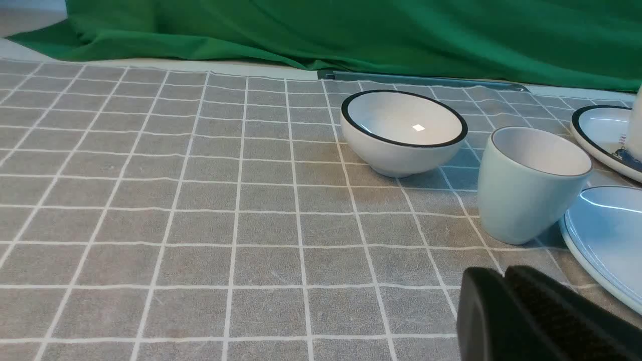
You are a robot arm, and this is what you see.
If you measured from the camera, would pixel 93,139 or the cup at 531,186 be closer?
The cup at 531,186
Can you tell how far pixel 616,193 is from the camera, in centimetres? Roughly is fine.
Approx. 41 cm
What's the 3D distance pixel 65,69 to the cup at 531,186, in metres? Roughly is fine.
Approx. 0.51 m
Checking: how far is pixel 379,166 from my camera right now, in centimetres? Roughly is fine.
Approx. 40 cm
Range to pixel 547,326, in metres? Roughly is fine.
Approx. 0.09 m
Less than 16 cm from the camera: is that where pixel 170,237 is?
No
